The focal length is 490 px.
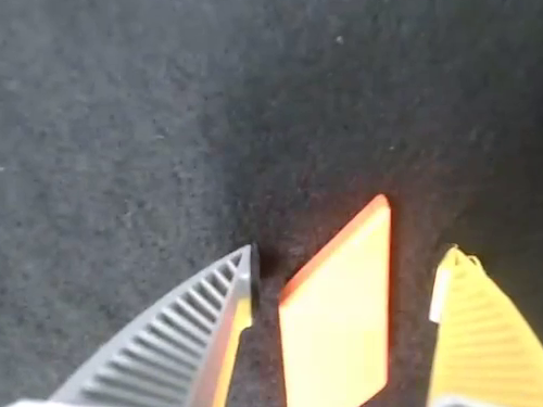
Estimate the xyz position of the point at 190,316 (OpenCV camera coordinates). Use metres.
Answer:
(-0.016, 0.022, 0.098)

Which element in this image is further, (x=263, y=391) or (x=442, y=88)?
(x=263, y=391)

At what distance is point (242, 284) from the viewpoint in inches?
4.15

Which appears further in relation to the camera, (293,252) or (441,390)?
(293,252)

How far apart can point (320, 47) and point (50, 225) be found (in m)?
0.068

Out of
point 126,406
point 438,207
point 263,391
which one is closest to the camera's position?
point 126,406

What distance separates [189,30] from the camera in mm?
89

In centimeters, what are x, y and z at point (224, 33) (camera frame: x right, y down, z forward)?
(-0.9, -3.1, 8.9)

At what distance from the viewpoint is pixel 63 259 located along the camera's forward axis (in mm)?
112

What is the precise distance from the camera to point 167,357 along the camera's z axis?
0.089m

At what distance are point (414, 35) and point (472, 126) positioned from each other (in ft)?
0.071

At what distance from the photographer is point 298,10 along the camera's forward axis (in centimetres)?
8.7

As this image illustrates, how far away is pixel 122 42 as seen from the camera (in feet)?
0.298

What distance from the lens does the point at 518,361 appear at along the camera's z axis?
0.280 ft

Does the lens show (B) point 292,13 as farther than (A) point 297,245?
No

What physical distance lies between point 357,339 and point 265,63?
0.066 meters

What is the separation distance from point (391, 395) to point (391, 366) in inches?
0.40

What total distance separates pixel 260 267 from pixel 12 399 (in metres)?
0.076

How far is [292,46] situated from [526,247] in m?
0.066

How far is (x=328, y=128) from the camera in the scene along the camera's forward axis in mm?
96

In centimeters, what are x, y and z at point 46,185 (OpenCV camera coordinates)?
(-4.7, -0.4, 10.4)

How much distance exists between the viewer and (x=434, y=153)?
98 mm

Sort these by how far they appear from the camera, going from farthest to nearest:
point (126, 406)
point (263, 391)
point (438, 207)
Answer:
1. point (263, 391)
2. point (438, 207)
3. point (126, 406)
